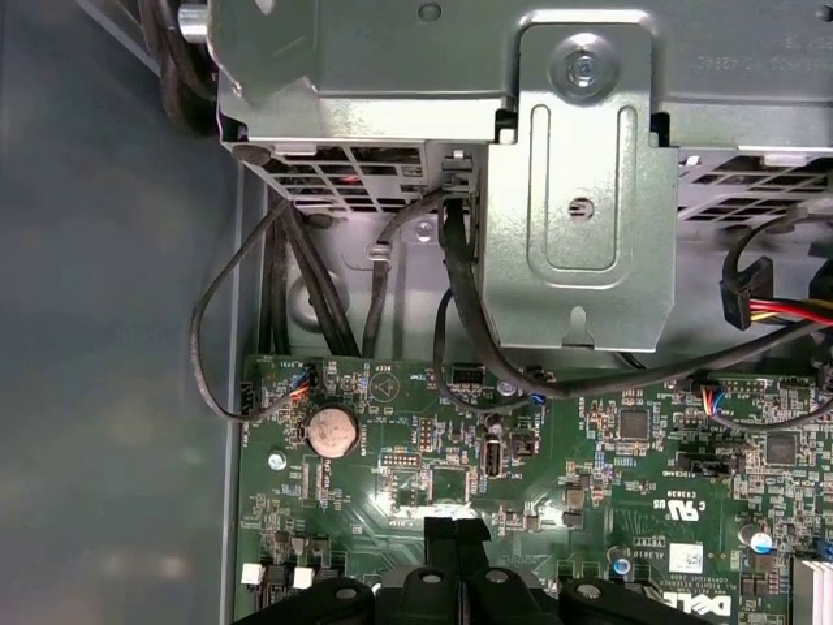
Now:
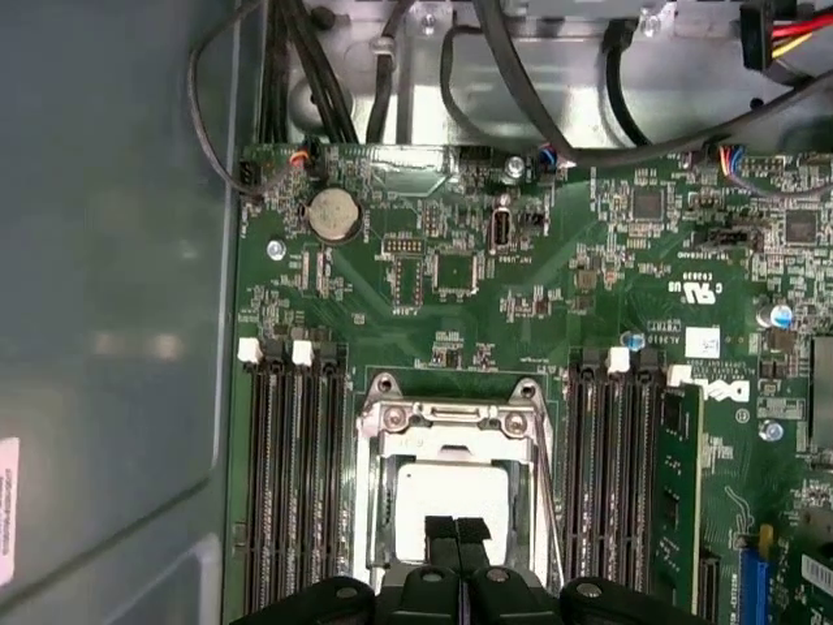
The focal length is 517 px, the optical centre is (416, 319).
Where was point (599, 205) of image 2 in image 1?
[587, 424]
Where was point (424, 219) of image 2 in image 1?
[419, 434]
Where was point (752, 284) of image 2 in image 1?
[734, 502]
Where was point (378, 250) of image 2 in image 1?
[374, 464]
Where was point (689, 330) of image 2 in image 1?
[673, 545]
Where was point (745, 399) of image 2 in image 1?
[726, 613]
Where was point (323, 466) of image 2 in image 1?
out of view
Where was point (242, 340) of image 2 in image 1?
[246, 565]
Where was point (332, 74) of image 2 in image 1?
[330, 281]
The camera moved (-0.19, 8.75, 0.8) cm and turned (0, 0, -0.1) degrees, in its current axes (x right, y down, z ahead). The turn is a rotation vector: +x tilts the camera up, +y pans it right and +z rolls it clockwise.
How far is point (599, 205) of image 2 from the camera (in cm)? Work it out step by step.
In image 1: (587, 424)
Lens distortion: small
Corrected for the turn = (587, 424) rotated by (0, 0, 0.1) degrees = (587, 424)
Shift in y = 424 - 205 = 219 px
Pixels from centre = 424 - 319 = 105 px
Depth = (focal length * move down - pixels from centre * move ahead) / shift = (517 * 8.75 - 105 * 0.8) / 219 = (4523.75 - 84) / 219 = 4439.75 / 219 = 20.3 cm
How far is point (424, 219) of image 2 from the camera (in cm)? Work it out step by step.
In image 1: (419, 434)
Lens distortion: small
Corrected for the turn = (419, 434) rotated by (0, 0, 0.1) degrees = (419, 434)
Shift in y = 434 - 219 = 215 px
Pixels from centre = 434 - 319 = 115 px
Depth = (focal length * move down - pixels from centre * move ahead) / shift = (517 * 8.75 - 115 * 0.8) / 215 = (4523.75 - 92) / 215 = 4431.75 / 215 = 20.6 cm
